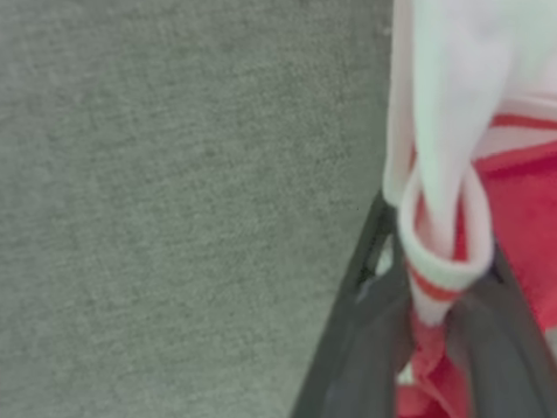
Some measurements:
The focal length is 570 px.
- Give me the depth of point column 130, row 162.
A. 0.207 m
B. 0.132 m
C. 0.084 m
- B. 0.132 m
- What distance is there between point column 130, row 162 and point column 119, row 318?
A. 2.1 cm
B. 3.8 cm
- B. 3.8 cm
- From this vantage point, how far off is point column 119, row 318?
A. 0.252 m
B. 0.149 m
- B. 0.149 m
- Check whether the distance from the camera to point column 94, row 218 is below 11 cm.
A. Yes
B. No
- B. No
